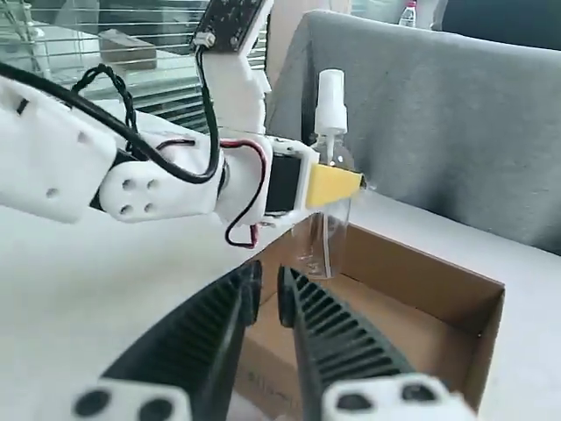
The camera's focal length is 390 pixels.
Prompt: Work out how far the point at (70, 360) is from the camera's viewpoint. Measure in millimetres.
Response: I'd say 251 millimetres.

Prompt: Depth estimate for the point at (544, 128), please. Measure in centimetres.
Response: 38.4 centimetres, roughly.

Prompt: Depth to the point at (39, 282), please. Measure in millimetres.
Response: I'd say 306 millimetres.

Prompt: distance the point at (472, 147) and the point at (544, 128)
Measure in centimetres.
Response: About 7.0 centimetres.

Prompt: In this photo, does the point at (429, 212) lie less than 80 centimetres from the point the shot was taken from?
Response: yes

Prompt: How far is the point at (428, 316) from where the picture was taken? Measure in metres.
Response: Depth: 0.320 metres.

